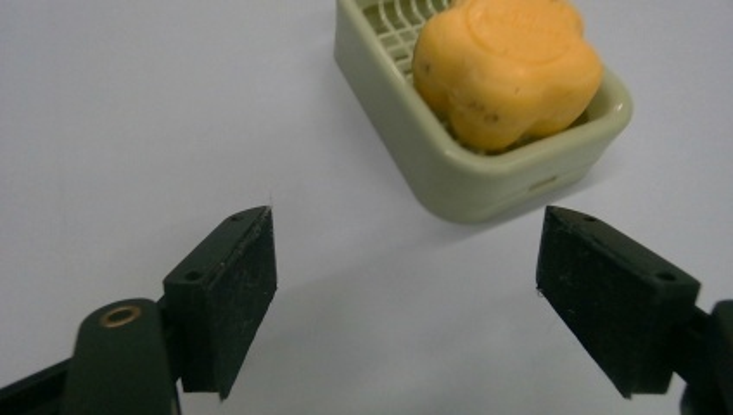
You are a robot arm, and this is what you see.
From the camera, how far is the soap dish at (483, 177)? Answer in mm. 126 mm
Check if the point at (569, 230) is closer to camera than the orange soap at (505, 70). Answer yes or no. yes
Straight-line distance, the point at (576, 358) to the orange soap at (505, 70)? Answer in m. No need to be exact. 0.10 m
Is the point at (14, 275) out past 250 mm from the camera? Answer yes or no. no
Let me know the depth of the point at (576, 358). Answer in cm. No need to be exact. 13 cm
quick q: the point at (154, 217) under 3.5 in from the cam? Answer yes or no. no
